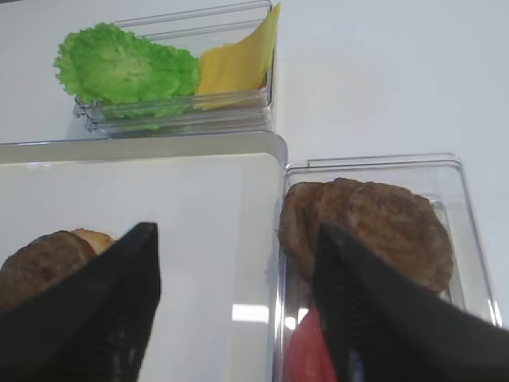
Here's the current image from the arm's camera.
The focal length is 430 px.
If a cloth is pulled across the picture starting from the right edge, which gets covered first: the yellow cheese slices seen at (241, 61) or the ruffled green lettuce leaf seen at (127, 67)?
the yellow cheese slices

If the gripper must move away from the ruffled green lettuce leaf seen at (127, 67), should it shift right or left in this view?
right

